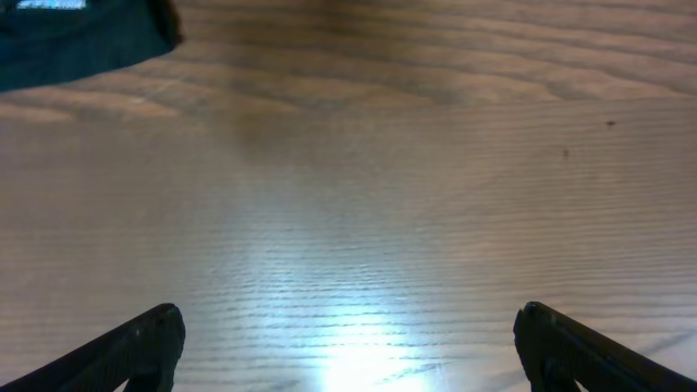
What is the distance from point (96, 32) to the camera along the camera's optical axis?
0.189 metres

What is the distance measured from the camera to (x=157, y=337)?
8.2 cm

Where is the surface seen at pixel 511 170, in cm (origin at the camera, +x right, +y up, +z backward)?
(11.0, 1.8, -24.3)

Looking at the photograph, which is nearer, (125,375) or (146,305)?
(125,375)

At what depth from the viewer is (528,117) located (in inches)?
9.44

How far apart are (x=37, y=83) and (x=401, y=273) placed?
0.248m

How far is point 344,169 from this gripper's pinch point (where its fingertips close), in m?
0.145

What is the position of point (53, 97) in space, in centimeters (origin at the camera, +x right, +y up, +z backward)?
(-17.7, 5.9, -20.8)

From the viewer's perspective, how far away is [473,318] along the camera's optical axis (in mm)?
251

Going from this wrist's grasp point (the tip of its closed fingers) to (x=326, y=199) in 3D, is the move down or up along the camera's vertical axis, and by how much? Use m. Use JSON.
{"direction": "up", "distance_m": 0.032}

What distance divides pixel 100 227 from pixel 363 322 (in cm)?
18.0

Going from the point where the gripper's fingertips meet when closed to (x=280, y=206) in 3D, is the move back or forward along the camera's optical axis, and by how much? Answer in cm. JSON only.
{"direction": "forward", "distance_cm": 13.4}

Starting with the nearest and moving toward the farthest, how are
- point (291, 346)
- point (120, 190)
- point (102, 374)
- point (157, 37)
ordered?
point (102, 374) < point (157, 37) < point (120, 190) < point (291, 346)

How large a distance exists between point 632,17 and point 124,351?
33.0cm

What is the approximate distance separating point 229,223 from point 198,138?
0.185 feet

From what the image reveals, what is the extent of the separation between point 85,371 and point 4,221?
0.224m

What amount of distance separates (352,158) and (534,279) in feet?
0.516

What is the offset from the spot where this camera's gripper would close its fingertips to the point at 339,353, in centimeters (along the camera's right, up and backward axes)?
(-0.7, -7.5, -14.8)

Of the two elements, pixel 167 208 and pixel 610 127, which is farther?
pixel 610 127

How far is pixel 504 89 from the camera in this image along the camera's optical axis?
0.775 ft

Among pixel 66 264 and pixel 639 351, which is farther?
pixel 639 351

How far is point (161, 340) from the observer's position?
8.4 centimetres

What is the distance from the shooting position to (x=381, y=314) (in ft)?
0.800

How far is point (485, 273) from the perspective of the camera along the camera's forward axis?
0.815ft

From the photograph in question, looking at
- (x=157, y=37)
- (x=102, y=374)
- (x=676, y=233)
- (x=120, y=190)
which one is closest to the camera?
(x=102, y=374)

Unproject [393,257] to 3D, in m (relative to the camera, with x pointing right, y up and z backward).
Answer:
(0.029, -0.041, -0.240)

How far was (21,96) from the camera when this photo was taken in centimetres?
20.6
